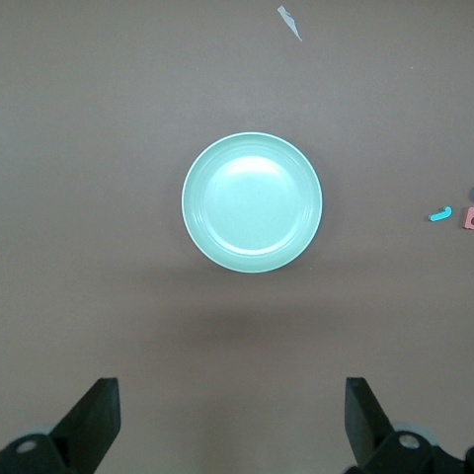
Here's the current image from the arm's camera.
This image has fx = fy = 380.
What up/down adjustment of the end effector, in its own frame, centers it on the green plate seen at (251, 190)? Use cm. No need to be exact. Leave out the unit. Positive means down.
-10
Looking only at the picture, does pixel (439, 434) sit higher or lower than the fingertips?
lower
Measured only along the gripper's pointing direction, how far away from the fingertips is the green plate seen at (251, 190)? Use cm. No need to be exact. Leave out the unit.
40
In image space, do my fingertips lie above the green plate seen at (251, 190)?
no
